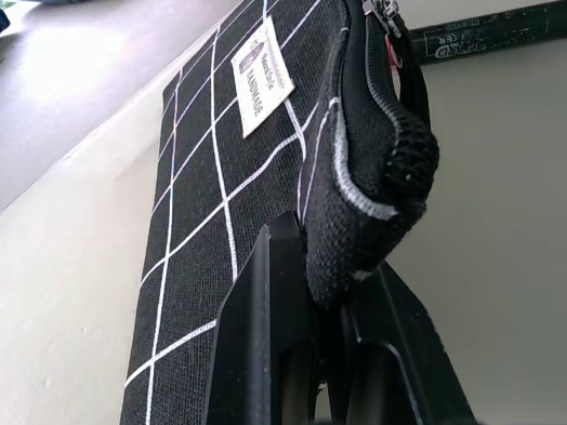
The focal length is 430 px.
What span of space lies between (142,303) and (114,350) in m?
0.03

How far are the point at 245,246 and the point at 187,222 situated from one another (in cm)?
3.8

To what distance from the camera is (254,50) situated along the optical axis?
0.17 metres

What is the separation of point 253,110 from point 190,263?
5.9cm

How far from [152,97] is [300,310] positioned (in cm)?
25.2

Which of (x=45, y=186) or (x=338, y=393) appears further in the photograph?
(x=45, y=186)

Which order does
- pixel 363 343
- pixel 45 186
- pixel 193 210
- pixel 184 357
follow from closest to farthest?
pixel 363 343 < pixel 184 357 < pixel 193 210 < pixel 45 186

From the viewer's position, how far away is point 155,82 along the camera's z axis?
0.29 meters

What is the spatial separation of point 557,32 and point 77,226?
26.0cm

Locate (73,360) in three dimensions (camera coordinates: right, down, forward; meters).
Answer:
(-0.081, 0.057, 0.160)

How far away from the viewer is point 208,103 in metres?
0.19

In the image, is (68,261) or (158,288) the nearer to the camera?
(158,288)

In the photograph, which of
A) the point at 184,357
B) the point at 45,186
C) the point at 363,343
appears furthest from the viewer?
the point at 45,186

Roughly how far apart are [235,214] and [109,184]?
12.3cm

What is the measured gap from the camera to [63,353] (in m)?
0.16

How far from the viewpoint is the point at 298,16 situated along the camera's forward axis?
0.491ft

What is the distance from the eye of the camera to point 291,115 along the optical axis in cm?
13.3

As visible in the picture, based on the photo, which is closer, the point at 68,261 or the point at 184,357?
the point at 184,357

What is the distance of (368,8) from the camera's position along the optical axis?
10.9cm

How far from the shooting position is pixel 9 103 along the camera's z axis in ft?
1.08

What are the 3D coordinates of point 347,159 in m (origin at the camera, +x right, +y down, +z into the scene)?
(0.010, -0.008, 0.064)

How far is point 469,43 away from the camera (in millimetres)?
219

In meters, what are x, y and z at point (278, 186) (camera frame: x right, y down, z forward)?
(-0.001, -0.008, 0.126)
